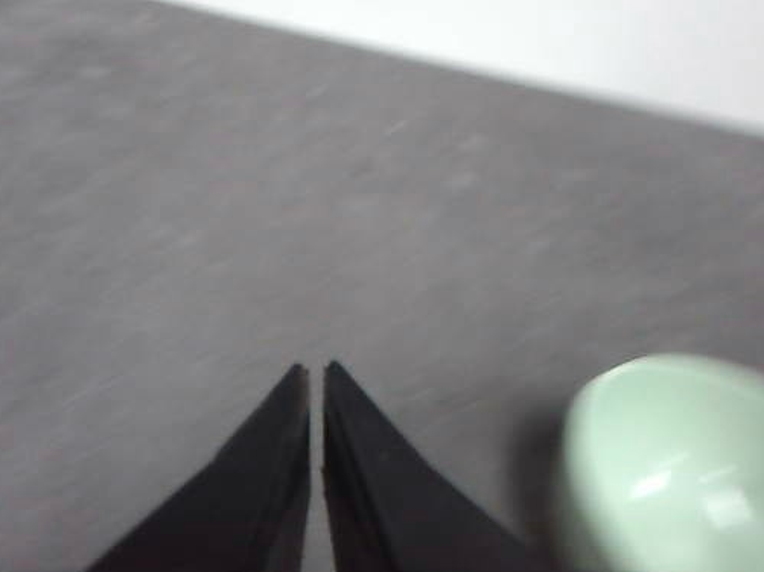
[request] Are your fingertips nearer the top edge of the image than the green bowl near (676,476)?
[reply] yes
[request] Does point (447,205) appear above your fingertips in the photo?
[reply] yes
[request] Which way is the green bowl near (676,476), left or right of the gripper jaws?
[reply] right
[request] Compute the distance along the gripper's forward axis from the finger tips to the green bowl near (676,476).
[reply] 12.6 centimeters
